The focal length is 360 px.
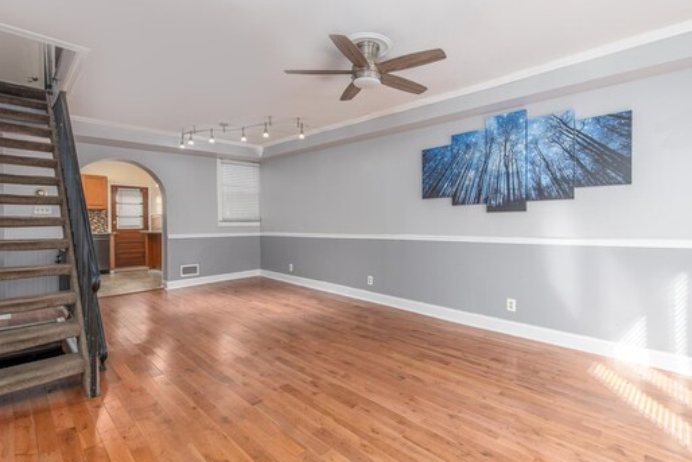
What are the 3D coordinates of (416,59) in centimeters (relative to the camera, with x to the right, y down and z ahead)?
(54, -128, 266)

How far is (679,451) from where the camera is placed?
1863 millimetres

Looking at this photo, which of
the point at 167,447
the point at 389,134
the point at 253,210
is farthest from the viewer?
the point at 253,210

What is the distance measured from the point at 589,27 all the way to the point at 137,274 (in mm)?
9112

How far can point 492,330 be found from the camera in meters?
3.94

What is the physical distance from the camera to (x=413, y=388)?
2690 millimetres

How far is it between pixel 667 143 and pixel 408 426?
119 inches

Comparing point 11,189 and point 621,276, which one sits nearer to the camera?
point 621,276

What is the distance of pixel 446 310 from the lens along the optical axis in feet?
14.5

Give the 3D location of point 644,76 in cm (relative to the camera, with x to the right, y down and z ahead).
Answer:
(252, -131, 288)

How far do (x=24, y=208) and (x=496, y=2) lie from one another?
20.7ft

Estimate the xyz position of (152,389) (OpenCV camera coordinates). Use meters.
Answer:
(-1.43, 1.18, 2.79)

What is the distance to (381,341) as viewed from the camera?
12.2ft

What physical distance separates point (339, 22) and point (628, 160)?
8.77 ft

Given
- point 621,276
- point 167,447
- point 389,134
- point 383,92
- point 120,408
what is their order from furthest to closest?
1. point 389,134
2. point 383,92
3. point 621,276
4. point 120,408
5. point 167,447

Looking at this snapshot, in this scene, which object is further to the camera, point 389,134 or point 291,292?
point 291,292

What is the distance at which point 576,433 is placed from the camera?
2.07m

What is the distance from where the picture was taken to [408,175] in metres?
4.82

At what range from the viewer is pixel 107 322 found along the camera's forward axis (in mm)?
4598

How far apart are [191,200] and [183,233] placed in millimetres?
639

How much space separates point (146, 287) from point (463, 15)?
6648 mm

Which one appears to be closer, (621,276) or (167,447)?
(167,447)

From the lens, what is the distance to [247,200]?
758 centimetres
